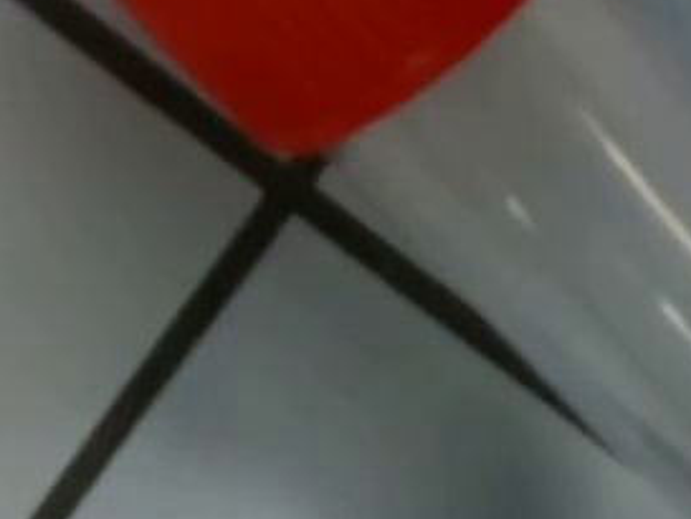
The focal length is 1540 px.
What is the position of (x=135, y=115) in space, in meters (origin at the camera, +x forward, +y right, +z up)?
(0.115, -0.016, 0.011)

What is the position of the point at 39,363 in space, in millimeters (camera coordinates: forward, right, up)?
(115, -23, -8)

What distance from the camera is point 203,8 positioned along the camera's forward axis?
94 millimetres

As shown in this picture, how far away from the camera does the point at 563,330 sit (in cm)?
12.2

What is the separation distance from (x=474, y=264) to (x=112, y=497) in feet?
0.110

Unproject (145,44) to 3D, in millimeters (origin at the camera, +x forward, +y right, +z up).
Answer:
(114, -15, 16)

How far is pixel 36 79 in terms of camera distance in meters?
0.112

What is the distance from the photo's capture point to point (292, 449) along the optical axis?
123 mm

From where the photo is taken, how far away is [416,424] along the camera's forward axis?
12.7cm

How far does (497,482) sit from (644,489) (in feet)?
0.047

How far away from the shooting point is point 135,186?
11.6 centimetres

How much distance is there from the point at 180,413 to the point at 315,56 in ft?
0.123

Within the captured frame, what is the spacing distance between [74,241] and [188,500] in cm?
2.3

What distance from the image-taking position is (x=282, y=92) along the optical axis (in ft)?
0.313

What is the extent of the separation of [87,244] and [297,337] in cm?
1.8

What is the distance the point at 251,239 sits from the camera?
0.391 feet

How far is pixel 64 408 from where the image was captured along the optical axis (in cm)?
11.6
